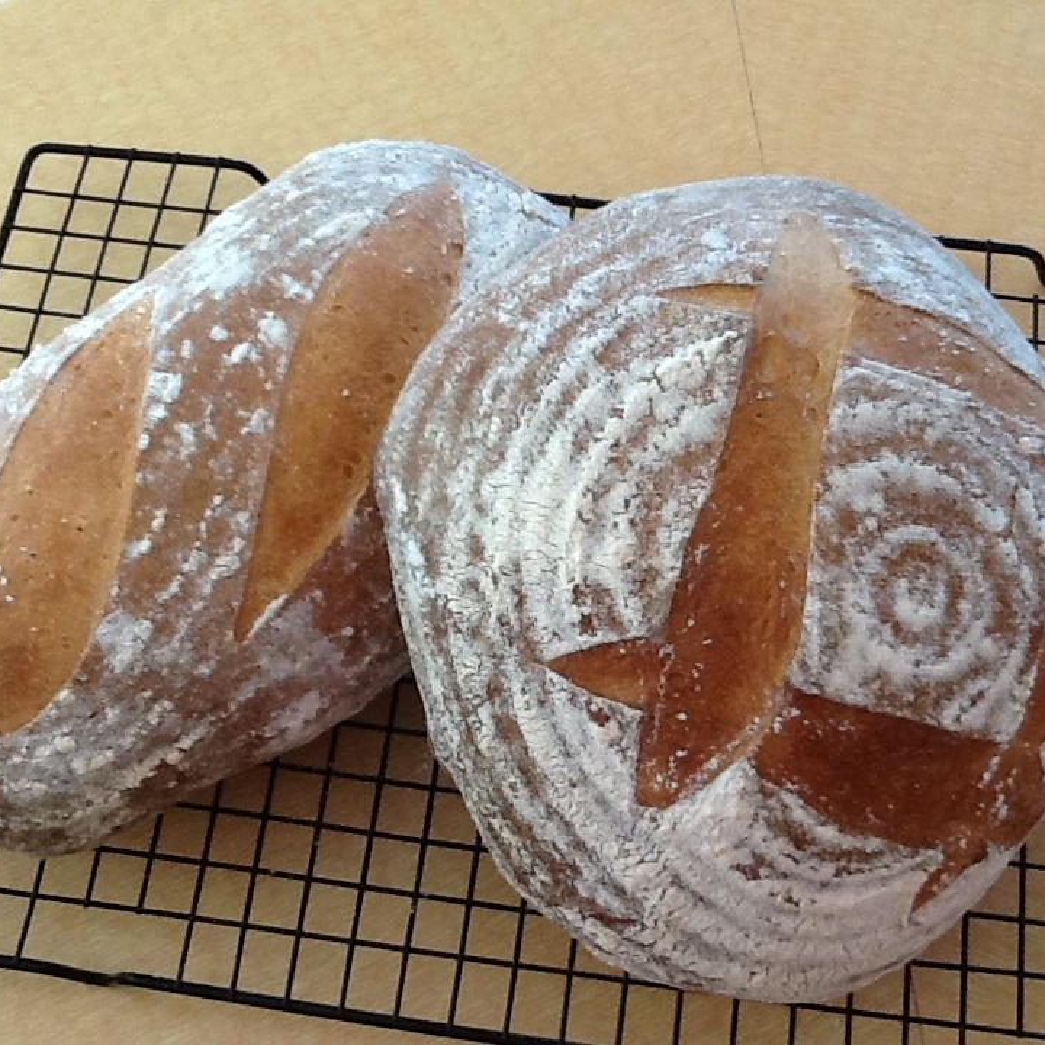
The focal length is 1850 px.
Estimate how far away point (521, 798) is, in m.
0.53
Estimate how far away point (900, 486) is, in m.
0.51
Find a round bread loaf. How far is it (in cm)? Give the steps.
Location: (749, 584)
Edges: (674, 189), (836, 990)
Apparent size = √((836 - 674)² + (990 - 189)²) = 817 px
Real size ≈ 23.0 cm
Distance from the camera = focal length × real size / apparent size = 1850 × 23.0 / 817 = 52.1 cm
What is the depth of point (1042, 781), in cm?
53.4
